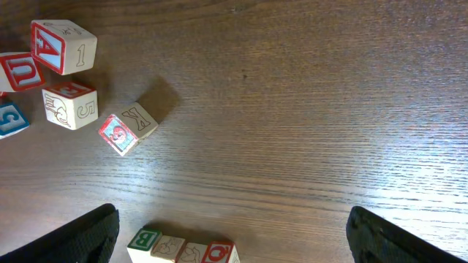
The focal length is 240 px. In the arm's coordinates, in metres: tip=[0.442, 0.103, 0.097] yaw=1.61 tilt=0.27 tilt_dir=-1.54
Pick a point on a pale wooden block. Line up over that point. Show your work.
Pale wooden block: pixel (63, 44)
Spot straight below the gripper: (268, 122)
Offset right in the image: about -0.148 m
Offset up in the image: about 0.058 m
Image right, in the arm's axes = (cos(yaw), sin(yaw)) = (cos(1.61), sin(1.61)) = (-0.039, 0.999)
Image up, in the arm's axes = (-sin(yaw), cos(yaw)) = (-0.999, -0.039)
Move = offset right * image right + offset up * image up = -0.148 * (-0.039, 0.999) + 0.058 * (-0.999, -0.039) = (-0.052, -0.150) m
Target = tip + move = (0.442, 0.103) + (-0.052, -0.150) = (0.390, -0.047) m
Length of the move = sqrt((-0.052)^2 + (-0.150)^2) = 0.159 m
Already lined up (within 0.02 m)? 0.159 >= 0.02, so no
